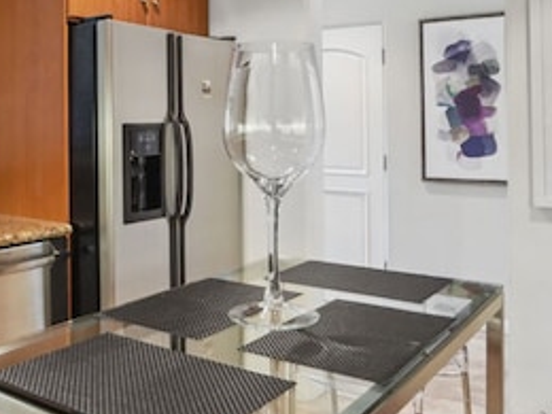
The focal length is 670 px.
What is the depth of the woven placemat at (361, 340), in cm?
123.0
